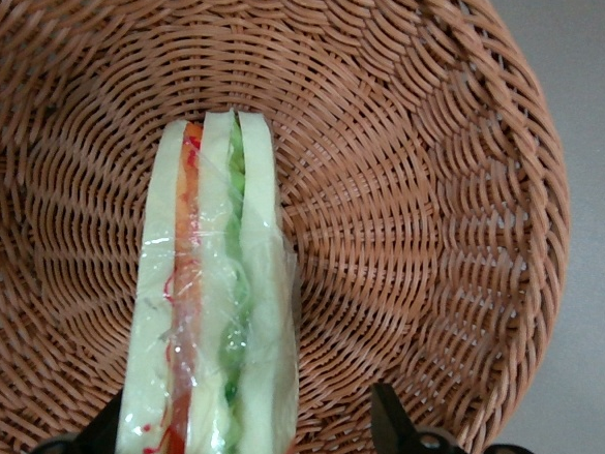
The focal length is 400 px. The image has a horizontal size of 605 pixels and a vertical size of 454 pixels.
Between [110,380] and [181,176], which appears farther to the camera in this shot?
[110,380]

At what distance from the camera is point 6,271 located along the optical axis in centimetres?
20.3

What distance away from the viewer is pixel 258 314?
0.12 meters

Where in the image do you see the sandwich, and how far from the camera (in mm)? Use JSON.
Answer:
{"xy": [213, 334], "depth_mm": 117}

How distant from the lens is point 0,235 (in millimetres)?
200

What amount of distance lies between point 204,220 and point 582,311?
0.681 ft

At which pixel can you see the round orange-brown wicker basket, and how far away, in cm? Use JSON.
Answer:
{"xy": [435, 188], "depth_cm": 19.9}

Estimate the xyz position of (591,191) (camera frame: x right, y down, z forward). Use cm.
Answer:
(14.8, -1.8, 20.1)

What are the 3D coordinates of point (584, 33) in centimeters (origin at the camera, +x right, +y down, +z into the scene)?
(13.5, -9.3, 18.9)

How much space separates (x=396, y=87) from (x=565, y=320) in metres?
0.16

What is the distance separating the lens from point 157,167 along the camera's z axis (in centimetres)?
14.2

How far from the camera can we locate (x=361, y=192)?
198mm

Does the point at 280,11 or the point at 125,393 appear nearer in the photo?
the point at 125,393

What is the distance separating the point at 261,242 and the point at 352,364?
11.7 centimetres

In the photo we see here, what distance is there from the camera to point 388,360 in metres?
0.21

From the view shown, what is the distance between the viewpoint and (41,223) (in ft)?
0.68

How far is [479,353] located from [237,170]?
135 millimetres

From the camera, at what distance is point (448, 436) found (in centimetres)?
11.1

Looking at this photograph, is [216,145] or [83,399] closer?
[216,145]
